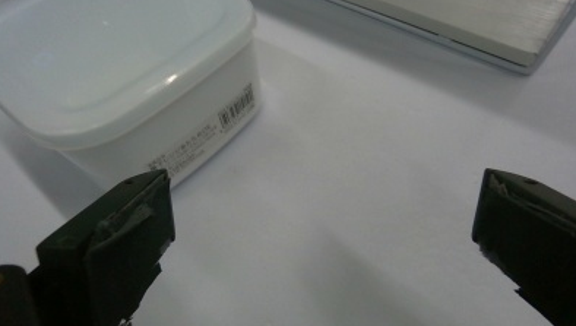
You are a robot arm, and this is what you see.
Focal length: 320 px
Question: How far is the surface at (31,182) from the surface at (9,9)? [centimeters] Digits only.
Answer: 9.1

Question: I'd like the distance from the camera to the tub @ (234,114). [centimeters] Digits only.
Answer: 17.5

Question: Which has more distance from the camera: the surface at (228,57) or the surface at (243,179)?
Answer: surface at (243,179)

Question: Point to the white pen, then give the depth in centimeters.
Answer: Not in this picture.

